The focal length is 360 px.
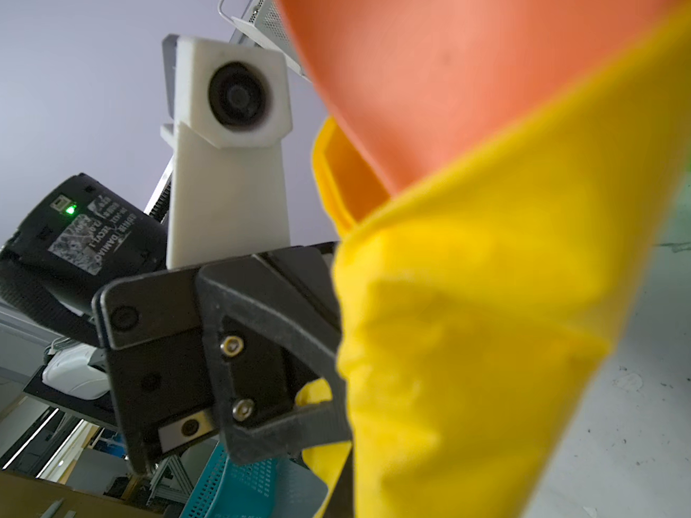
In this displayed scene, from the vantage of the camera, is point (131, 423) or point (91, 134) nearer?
point (131, 423)

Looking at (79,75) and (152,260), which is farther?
(79,75)

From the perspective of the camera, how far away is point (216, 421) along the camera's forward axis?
0.488ft

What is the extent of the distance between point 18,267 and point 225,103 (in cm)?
12.8

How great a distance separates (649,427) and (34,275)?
1.104ft

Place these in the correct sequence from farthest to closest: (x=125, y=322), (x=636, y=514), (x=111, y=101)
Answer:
(x=111, y=101) > (x=636, y=514) > (x=125, y=322)

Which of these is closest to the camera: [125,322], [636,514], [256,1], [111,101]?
[125,322]

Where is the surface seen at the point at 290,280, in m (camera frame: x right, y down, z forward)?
(-0.018, 0.007, 0.127)

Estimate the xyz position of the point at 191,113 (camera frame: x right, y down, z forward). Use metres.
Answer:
(-0.049, -0.044, 0.123)

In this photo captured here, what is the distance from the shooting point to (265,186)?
0.490 feet

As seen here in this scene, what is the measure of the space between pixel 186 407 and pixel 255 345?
3.8cm

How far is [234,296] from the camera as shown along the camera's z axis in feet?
0.383

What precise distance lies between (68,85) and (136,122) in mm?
91

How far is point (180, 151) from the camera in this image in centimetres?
13.4

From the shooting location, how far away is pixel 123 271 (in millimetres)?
195

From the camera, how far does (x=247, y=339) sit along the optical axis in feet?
0.418

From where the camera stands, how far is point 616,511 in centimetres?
19.2

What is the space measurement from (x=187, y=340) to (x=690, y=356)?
27.0 cm

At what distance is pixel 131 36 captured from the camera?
539 mm

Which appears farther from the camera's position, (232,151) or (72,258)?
(72,258)

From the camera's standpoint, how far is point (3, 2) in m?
0.521

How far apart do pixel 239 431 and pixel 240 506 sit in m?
0.601

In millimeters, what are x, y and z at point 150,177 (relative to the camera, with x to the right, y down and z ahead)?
(-295, -118, 597)
